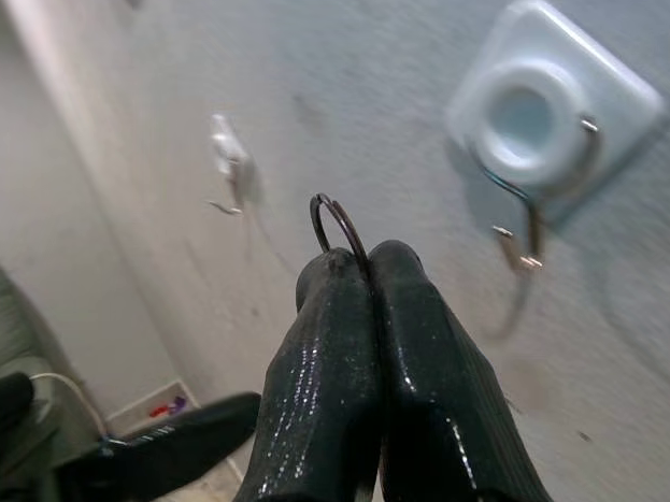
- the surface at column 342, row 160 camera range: 7.7 in.
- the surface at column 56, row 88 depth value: 35.7 in.
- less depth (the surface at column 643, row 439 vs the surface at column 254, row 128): The surface at column 643, row 439.
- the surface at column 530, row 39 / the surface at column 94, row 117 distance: 29.5 in.
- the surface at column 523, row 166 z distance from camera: 4.5 in.
